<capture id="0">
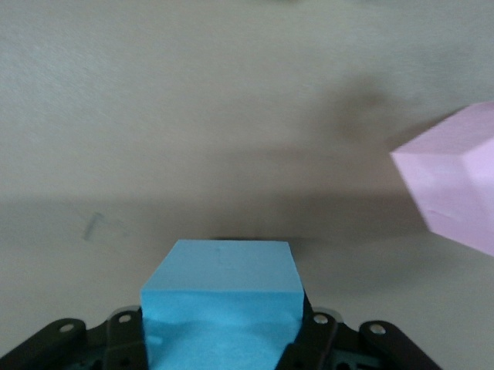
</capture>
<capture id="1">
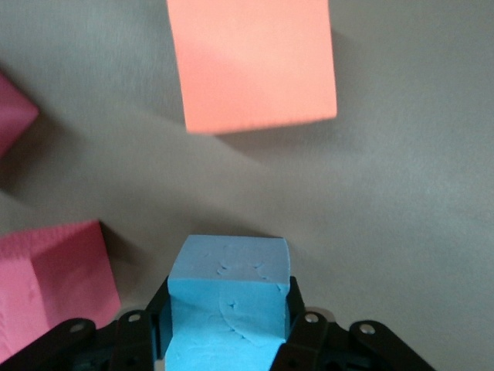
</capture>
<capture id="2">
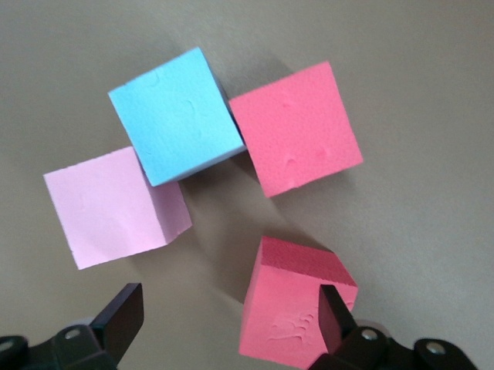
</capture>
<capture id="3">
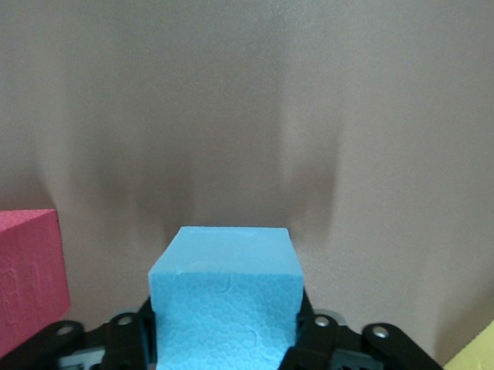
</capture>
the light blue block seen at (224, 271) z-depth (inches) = 5
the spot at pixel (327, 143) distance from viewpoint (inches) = 7
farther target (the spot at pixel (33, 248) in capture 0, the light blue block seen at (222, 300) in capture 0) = spot at pixel (33, 248) in capture 0
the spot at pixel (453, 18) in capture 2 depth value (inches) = 8
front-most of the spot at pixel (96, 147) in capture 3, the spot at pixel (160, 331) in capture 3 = spot at pixel (160, 331) in capture 3
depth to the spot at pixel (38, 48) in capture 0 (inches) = 7
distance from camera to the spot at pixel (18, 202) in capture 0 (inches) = 7
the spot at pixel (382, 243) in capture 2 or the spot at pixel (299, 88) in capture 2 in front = spot at pixel (299, 88) in capture 2
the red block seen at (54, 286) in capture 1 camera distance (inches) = 6
